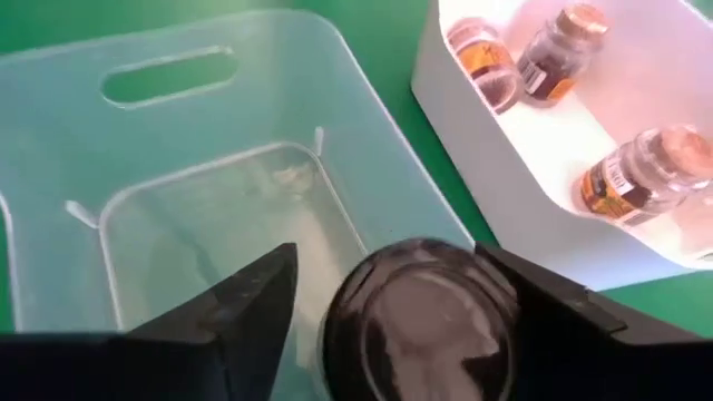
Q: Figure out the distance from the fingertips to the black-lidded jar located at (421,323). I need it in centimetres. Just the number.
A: 3.8
